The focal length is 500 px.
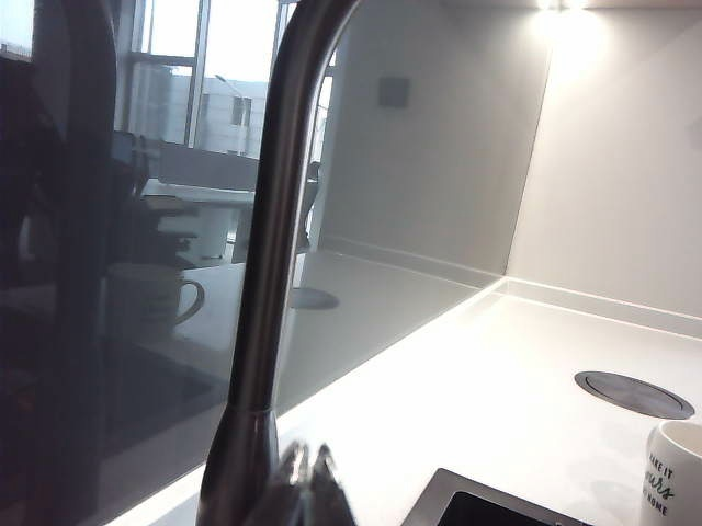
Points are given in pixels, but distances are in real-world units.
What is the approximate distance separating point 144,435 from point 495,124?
78.9cm

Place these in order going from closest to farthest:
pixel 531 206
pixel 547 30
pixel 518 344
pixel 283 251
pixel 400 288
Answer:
pixel 283 251 → pixel 400 288 → pixel 518 344 → pixel 547 30 → pixel 531 206

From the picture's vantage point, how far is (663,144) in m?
1.103

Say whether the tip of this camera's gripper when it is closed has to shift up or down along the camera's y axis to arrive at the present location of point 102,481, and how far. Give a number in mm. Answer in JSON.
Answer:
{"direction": "down", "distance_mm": 87}

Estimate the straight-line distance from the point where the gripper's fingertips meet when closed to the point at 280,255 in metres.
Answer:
0.152

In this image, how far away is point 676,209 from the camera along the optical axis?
3.631ft

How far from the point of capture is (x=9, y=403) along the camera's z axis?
0.753 ft

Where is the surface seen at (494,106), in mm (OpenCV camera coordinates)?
(236, -278, 881)

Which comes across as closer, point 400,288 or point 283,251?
point 283,251

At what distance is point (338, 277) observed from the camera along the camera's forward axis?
51.7 centimetres

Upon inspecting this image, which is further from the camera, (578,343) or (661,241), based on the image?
(661,241)

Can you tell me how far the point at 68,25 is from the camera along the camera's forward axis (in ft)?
0.707

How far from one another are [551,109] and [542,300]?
472 mm

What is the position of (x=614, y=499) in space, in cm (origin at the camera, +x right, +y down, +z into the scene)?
(24.6, 22.7, 48.3)

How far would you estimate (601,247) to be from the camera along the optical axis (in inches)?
46.62

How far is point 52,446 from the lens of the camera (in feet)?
0.831

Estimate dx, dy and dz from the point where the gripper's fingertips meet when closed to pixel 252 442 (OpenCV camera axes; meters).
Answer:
(-0.045, 0.051, 0.156)

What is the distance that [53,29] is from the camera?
21.0 cm

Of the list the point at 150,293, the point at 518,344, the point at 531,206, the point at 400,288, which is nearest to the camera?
the point at 150,293

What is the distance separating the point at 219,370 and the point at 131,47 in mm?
217

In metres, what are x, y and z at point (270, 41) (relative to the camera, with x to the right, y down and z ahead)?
(-0.059, -0.148, 0.330)

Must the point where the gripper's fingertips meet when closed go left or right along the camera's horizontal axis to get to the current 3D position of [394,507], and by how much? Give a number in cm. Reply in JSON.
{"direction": "right", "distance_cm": 3.8}

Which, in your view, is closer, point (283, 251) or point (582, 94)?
point (283, 251)

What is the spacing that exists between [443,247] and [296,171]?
591 mm

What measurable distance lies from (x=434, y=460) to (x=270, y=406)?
305 mm

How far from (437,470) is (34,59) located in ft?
1.462

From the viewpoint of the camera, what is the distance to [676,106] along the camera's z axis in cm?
108.5
